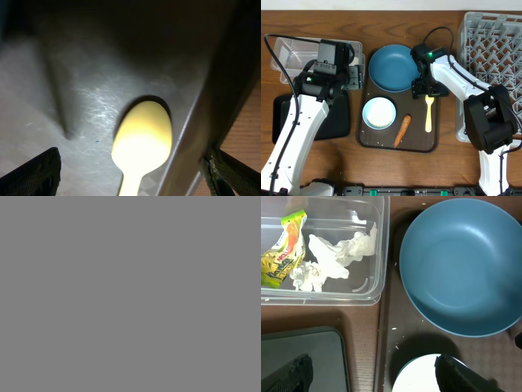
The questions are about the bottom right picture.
(1) If the end effector should aim straight at the crumpled white tissue @ column 333, row 259, what in-plane move is needed?
Solution: 56 millimeters left and 8 millimeters up in the gripper's own frame.
(2) To line the hand up with the yellow-green wrapper @ column 278, row 255, how far left or right, and how far up or down?
Solution: 134 millimeters left and 13 millimeters up should do it.
(3) find the forward offset of the yellow-green wrapper @ column 278, row 255 from the fingertips along the gripper's axis
Solution: Estimated 188 millimeters.
